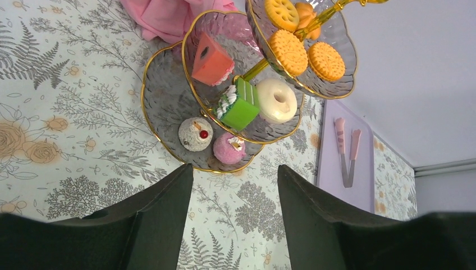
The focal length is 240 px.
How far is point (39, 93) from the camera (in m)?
0.30
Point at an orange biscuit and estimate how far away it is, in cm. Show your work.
Pixel: (326, 62)
Edge pixels: (313, 45), (338, 79)
Apparent size = √((338 − 313)² + (79 − 45)²) = 42 px
Actual size ≈ 4.5 cm
Distance from the camera = focal length × actual size ÷ apparent size = 240 × 4.5 ÷ 42 = 25.7 cm
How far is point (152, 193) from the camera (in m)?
0.09
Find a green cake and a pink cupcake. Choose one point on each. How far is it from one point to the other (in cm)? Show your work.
Green cake: pixel (237, 111), depth ≈ 28.5 cm
Pink cupcake: pixel (228, 145), depth ≈ 39.6 cm
Difference in the image plane ≈ 4.7 cm
Depth difference = 39.6 − 28.5 = 11.1 cm
Distance = √(difference in the image plane² + depth difference²) = √(4.7² + 11.1²) = 12.1 cm
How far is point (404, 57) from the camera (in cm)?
56.5
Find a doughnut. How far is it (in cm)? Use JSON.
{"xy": [277, 97], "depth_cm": 34.0}
